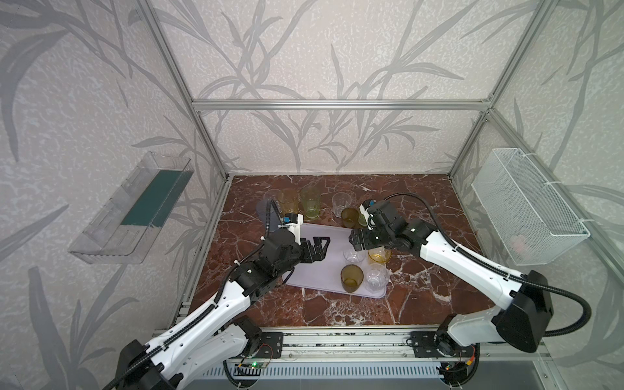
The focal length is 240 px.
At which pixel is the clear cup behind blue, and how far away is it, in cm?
(277, 194), 105.0 cm
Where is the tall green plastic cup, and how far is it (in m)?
(311, 211), 1.014 m
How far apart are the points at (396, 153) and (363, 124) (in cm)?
24.3
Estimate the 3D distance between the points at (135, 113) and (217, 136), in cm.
39.4
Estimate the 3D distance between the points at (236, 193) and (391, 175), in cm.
78.7
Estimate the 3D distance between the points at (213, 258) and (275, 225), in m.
0.269
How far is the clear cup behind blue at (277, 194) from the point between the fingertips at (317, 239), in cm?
37.0
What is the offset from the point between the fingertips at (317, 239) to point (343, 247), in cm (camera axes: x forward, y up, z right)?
11.6, -5.1, 9.3
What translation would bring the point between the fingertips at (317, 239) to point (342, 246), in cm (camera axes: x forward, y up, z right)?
12.2, -4.6, 8.8
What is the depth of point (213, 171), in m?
1.194
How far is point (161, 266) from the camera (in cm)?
82.1
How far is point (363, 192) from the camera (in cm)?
117.6
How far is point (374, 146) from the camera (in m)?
1.165
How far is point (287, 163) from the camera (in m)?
1.237
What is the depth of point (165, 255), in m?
0.843
